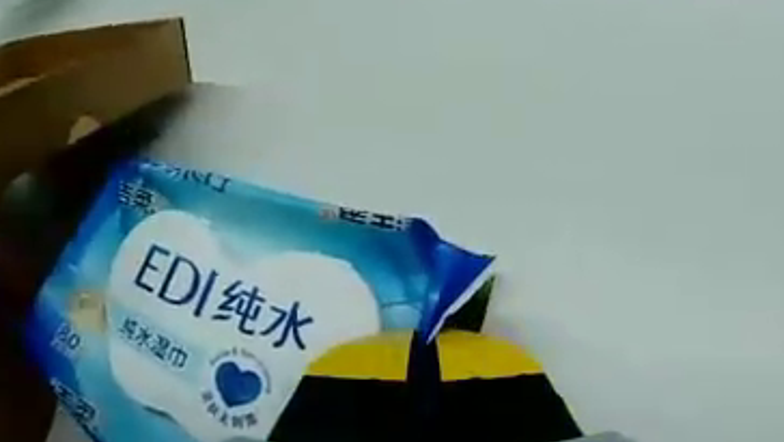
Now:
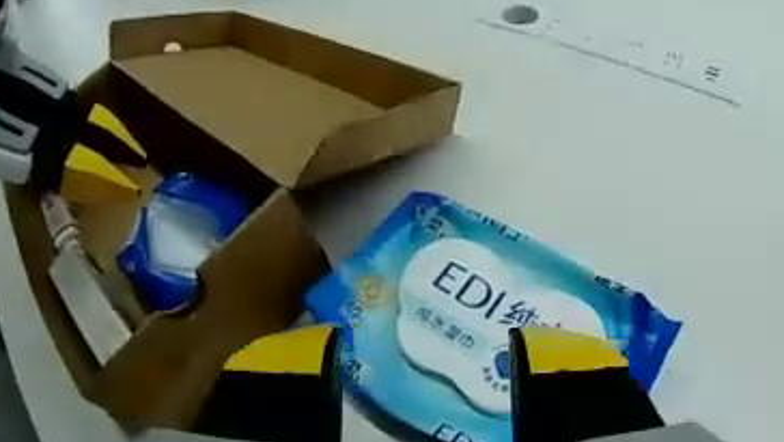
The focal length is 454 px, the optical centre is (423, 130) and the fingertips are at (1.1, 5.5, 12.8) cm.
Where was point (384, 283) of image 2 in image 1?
[95, 295]
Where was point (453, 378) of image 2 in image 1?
[173, 414]
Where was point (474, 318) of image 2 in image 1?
[183, 319]
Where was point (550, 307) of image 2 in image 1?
[281, 280]
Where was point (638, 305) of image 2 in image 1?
[420, 239]
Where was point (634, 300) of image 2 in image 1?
[412, 234]
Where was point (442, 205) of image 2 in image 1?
[144, 173]
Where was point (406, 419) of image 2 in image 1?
out of view
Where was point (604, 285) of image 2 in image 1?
[357, 222]
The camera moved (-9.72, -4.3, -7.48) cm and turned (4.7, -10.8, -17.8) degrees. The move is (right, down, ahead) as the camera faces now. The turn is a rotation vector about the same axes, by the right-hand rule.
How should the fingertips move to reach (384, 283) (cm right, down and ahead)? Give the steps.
In image 1: (95, 295)
Lens distortion: too large to triangulate
Depth by eye: about 23.1 cm
Right of the camera: about -2.1 cm
Down from the camera: about 8.1 cm
Offset = (right, down, depth) - fingertips = (-2.1, 8.1, 23.1) - (1.1, 5.5, 12.8) = (-3.2, 2.6, 10.3) cm
Would closing now pinch that exact spot? no
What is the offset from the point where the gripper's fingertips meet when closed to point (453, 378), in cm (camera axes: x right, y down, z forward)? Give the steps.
In image 1: (173, 414)
Lens distortion: too large to triangulate
Depth by eye: about 18.9 cm
Right of the camera: about 1.4 cm
Down from the camera: about 11.6 cm
Offset = (right, down, depth) - fingertips = (1.4, 11.6, 18.9) - (1.1, 5.5, 12.8) = (0.3, 6.1, 6.1) cm
Would closing now pinch that exact spot? no
